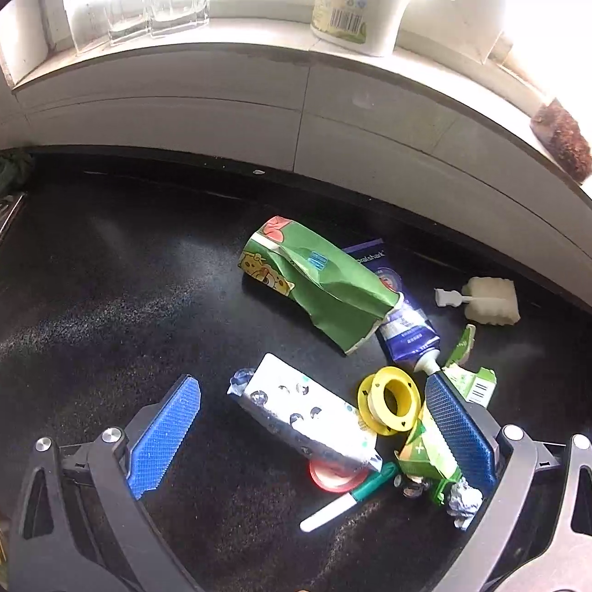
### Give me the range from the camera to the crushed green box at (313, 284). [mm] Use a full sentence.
The distance between the lens and the crushed green box at (313, 284) is 217 millimetres.

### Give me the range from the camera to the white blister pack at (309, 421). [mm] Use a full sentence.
The distance between the lens and the white blister pack at (309, 421) is 183 millimetres.

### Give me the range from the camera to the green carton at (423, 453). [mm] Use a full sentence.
The distance between the lens and the green carton at (423, 453) is 170 millimetres.

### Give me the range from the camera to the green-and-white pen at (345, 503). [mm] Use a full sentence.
The distance between the lens and the green-and-white pen at (345, 503) is 186 millimetres.

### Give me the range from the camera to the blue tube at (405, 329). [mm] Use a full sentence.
The distance between the lens and the blue tube at (405, 329) is 249 millimetres.

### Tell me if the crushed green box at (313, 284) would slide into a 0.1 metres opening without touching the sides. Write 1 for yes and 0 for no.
1

